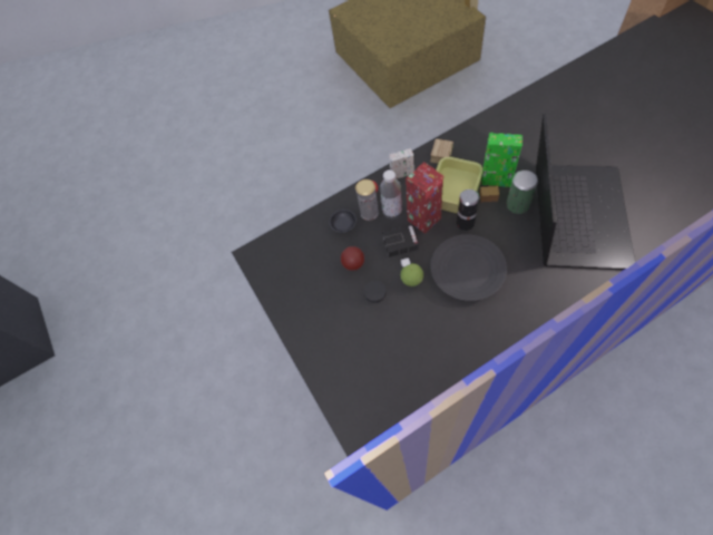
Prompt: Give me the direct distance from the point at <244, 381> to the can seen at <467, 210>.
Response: 4.0 feet

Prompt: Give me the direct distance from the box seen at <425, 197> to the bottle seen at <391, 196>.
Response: 0.4 feet

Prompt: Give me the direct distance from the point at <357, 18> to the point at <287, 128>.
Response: 2.3 feet

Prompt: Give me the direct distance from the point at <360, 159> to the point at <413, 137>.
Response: 1.0 feet

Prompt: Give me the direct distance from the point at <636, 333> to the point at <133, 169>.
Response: 8.5 feet

